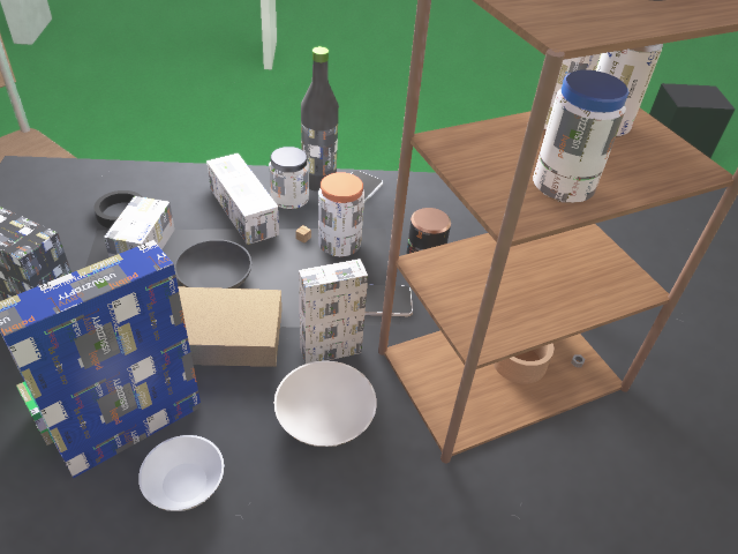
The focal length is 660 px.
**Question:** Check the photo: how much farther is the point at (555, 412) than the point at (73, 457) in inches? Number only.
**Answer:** 5.7

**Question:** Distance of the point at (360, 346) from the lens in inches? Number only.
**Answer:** 43.2

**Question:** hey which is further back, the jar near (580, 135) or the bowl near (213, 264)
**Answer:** bowl

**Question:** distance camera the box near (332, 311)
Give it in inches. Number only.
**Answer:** 39.9

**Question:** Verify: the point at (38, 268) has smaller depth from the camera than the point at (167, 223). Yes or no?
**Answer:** yes

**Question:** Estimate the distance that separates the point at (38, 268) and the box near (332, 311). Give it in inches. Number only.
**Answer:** 17.1

